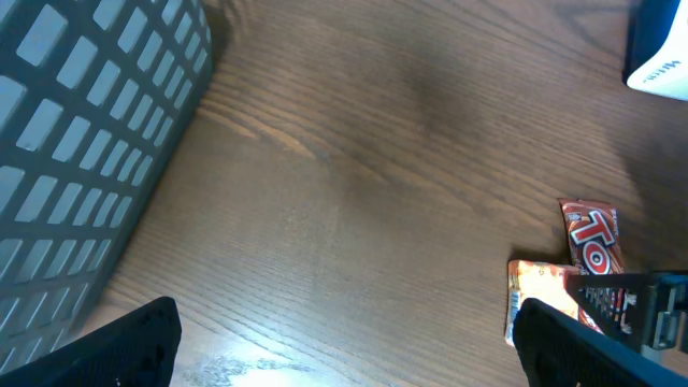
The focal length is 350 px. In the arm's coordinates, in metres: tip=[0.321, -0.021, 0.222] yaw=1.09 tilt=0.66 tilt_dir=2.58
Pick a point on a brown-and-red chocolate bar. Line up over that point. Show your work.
Brown-and-red chocolate bar: at (591, 219)
Spot straight below the gripper: (329, 280)
Gap right in the image ≈ 0.254 m
Gap up in the image ≈ 0.060 m
Image right, in the arm's axes = (cos(yaw), sin(yaw)) = (cos(1.09), sin(1.09)) = (0.462, 0.887)
Image up, in the arm's axes = (-sin(yaw), cos(yaw)) = (-0.887, 0.462)
Move = gap right × image right + gap up × image up = 0.254 × (0.462, 0.887) + 0.060 × (-0.887, 0.462) = (0.064, 0.253) m
Goal = tip + move = (0.321, -0.021) + (0.064, 0.253) = (0.385, 0.232) m
Length of the move = √(0.064² + 0.253²) = 0.261 m
Already lined up (within 0.02 m)? 0.261 ≥ 0.02, so no
